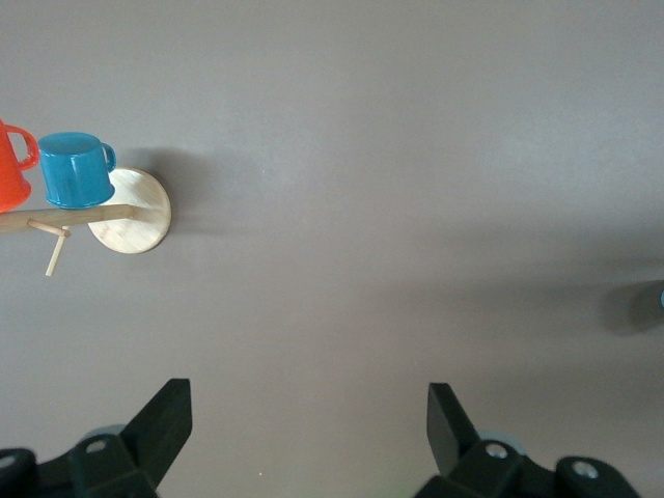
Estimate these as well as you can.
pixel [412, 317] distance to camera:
0.618 m
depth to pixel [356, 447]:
0.658 m
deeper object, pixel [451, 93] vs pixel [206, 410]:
pixel [206, 410]
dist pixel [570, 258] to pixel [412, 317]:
0.249 m
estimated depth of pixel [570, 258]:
0.593 m
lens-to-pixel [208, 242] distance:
0.612 m
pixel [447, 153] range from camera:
0.575 m
